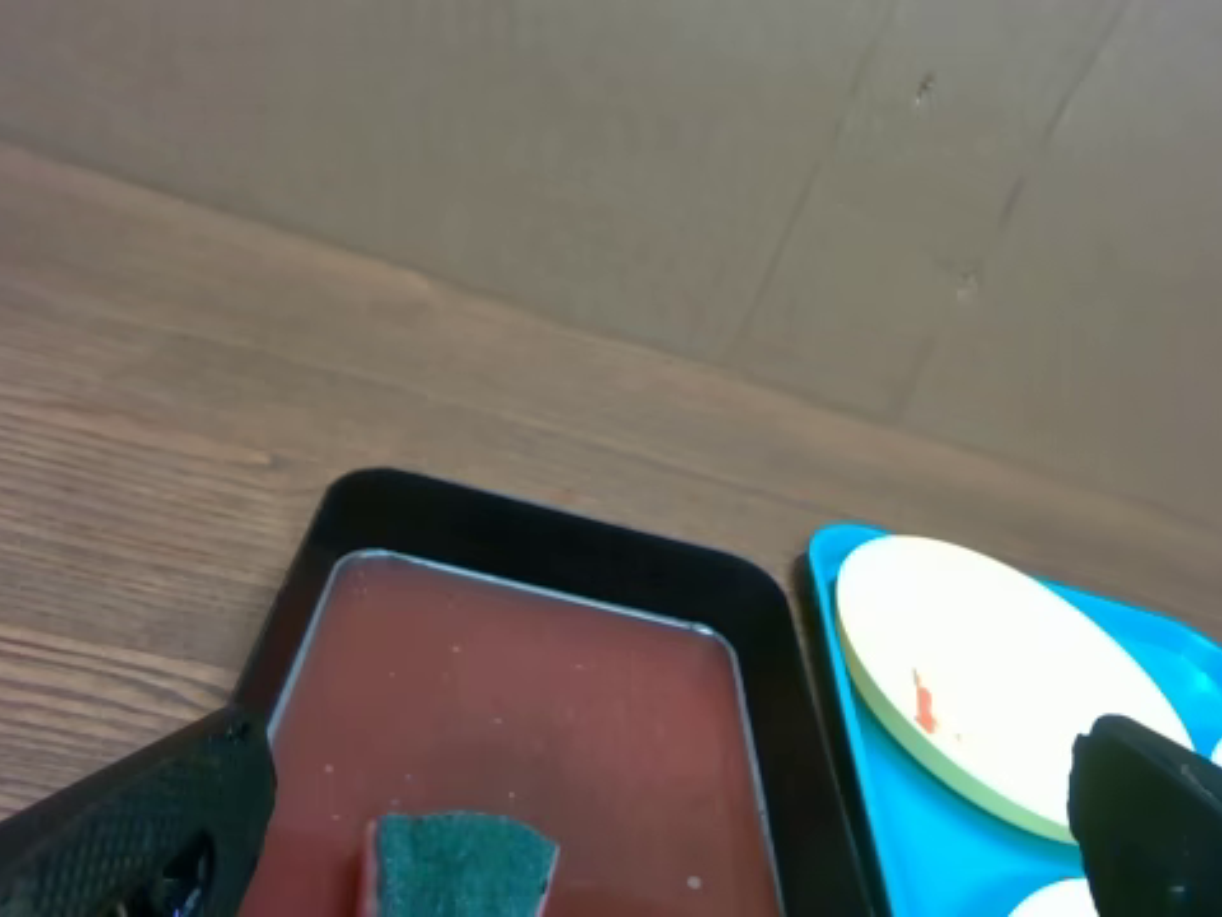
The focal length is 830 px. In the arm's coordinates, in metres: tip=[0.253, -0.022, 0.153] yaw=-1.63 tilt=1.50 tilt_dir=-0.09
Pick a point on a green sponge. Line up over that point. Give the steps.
Green sponge: pixel (464, 862)
Going straight down, the gripper lands: below the picture
Gap right in the picture ≈ -0.007 m
Gap up in the picture ≈ 0.063 m
Picture right, in the arm's axes = (cos(yaw), sin(yaw)) = (cos(-1.63), sin(-1.63)) = (-0.059, -0.998)
Picture up, in the arm's axes = (-sin(yaw), cos(yaw)) = (0.998, -0.059)
Move = gap right × picture right + gap up × picture up = -0.007 × (-0.059, -0.998) + 0.063 × (0.998, -0.059) = (0.063, 0.003) m
Target = tip + move = (0.253, -0.022) + (0.063, 0.003) = (0.316, -0.019) m
Distance to move = √(0.063² + 0.003²) = 0.063 m
Lined up before moving (within 0.02 m)? 0.063 ≥ 0.02, so no
